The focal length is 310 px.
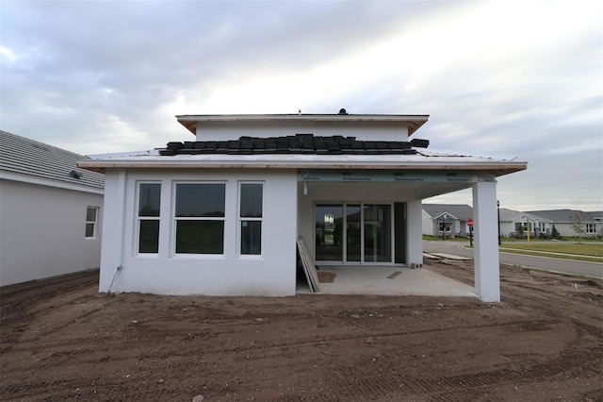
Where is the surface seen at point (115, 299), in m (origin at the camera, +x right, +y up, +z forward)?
(-4.27, -2.26, 7.09)

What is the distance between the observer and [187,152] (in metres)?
8.82

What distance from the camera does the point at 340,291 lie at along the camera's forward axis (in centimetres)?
788

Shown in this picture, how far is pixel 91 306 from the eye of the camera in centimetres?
668

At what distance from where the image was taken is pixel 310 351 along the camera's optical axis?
178 inches

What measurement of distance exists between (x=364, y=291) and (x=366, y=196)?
198 inches

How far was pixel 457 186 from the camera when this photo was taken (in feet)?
28.0

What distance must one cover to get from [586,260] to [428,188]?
15.4m

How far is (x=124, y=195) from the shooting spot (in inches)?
305

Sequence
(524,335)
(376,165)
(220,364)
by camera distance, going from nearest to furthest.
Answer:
(220,364), (524,335), (376,165)

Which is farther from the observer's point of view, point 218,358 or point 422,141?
point 422,141

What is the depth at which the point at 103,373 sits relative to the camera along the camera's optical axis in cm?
391

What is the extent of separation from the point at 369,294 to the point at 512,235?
56.3 meters

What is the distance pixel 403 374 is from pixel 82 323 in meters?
5.62

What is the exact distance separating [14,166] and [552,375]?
13.8 metres

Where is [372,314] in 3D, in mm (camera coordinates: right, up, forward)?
(1419, -2265, 6172)

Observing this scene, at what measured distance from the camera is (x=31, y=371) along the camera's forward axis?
398 cm

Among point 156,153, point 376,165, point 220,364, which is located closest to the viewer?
point 220,364

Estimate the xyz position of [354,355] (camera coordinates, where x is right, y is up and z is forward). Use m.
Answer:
(0.76, -2.20, 4.41)

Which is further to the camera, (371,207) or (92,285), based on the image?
(371,207)

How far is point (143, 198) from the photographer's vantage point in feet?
25.9

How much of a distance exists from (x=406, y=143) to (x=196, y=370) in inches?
337
